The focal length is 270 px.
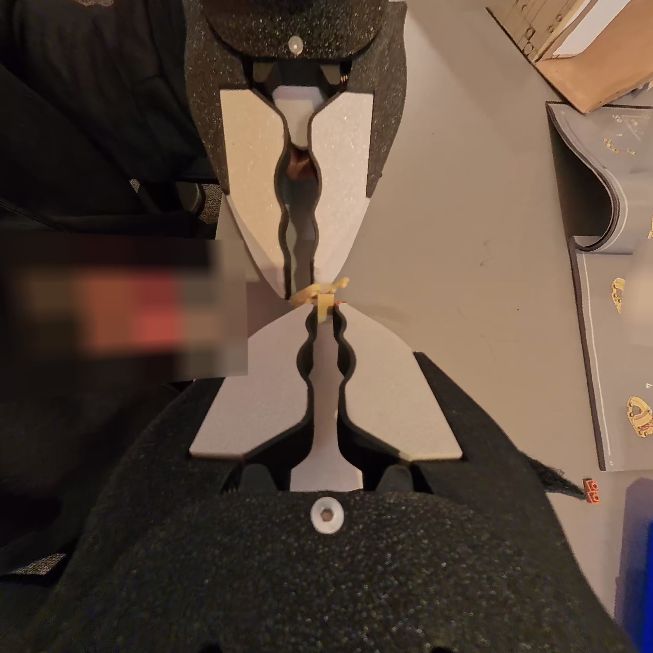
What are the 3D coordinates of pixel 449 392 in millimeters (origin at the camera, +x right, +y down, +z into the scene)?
(36, 19, 80)

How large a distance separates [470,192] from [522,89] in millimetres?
126

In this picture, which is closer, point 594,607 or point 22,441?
point 594,607

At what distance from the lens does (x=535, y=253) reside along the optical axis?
24.1 cm

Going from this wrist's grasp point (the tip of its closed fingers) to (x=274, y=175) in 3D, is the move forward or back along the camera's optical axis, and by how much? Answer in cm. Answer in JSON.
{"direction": "back", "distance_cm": 1.9}

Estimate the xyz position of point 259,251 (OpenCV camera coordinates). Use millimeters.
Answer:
(-33, -37, 135)

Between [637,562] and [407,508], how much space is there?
313mm

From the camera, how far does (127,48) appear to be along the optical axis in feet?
0.67

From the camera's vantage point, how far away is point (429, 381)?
8.4cm

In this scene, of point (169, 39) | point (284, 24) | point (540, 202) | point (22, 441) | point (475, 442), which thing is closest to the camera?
point (475, 442)

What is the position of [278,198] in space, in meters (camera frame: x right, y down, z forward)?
(-0.022, -0.059, 0.127)

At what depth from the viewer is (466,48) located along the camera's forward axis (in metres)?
0.26

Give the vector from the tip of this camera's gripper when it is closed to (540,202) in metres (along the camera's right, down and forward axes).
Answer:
(0.194, -0.103, 0.104)

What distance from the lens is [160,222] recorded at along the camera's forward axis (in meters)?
0.30

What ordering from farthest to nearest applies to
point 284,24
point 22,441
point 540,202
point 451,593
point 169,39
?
point 540,202 > point 169,39 > point 22,441 > point 284,24 > point 451,593

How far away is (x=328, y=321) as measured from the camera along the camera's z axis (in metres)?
0.22

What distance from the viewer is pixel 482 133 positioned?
0.25 meters

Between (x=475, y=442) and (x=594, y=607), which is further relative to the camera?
(x=475, y=442)

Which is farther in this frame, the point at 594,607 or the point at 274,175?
the point at 274,175

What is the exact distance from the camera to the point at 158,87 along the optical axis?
0.21 meters

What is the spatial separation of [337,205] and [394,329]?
12.0 centimetres

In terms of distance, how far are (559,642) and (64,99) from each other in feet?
1.24

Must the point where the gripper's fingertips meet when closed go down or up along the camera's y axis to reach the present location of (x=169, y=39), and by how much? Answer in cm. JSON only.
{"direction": "up", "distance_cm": 20.0}

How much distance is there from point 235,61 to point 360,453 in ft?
0.51

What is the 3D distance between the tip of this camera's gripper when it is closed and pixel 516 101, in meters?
0.30

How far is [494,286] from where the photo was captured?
233 millimetres

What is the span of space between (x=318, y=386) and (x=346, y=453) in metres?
0.13
